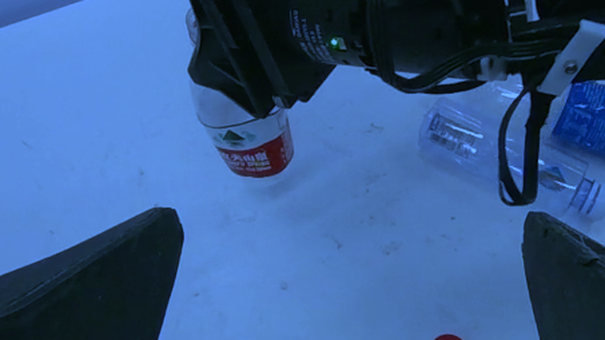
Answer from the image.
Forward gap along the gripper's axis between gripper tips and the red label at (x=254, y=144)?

Looks like 20.4cm.

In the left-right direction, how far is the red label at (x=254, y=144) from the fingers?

That's 8.5cm to the left.

